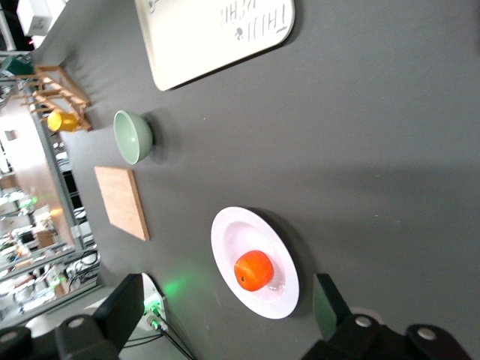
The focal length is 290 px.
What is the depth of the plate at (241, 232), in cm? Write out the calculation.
True span: about 21.5 cm
Edge pixels: (222, 209), (286, 315)
Apparent span = sqrt((286 - 222)^2 + (315 - 209)^2) = 124 px
Distance from the camera = focal length * true span / apparent span = 290 * 21.5 / 124 = 50.3 cm
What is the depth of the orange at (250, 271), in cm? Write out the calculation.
True span: about 6.8 cm
Edge pixels: (238, 280), (269, 259)
Apparent span = sqrt((269 - 238)^2 + (280 - 259)^2) = 37 px
Distance from the camera = focal length * true span / apparent span = 290 * 6.8 / 37 = 53.3 cm
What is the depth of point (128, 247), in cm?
112.2
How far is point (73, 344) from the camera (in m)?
0.096
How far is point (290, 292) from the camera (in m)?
0.473
